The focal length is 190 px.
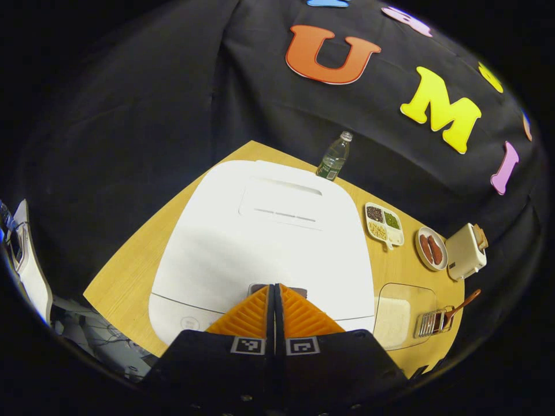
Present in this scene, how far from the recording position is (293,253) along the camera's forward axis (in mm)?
179

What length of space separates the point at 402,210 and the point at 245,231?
29.62 inches

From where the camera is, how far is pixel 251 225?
0.635 feet

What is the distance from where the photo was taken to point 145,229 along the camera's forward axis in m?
0.321

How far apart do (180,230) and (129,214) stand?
65.8 centimetres

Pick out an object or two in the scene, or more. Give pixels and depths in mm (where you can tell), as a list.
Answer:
- white rice cooker [264,237]: 186 mm
- water bottle [335,156]
- grey button [302,293]
- toaster [465,252]

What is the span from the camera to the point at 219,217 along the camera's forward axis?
190 mm

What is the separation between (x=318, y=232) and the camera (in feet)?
0.666

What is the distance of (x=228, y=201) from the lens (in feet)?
0.684

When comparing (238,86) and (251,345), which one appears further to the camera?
(238,86)

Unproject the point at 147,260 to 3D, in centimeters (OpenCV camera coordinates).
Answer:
(-24.8, 11.2, 27.6)

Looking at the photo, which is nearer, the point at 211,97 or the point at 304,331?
the point at 304,331

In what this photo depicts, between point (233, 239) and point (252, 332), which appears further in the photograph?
point (233, 239)

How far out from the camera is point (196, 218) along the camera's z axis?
0.598 ft

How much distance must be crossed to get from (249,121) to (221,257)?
0.653 m

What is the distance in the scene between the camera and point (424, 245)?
447mm

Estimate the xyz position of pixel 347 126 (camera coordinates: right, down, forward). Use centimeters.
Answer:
(23.7, -31.7, 54.0)

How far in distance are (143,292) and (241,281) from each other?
0.241 metres
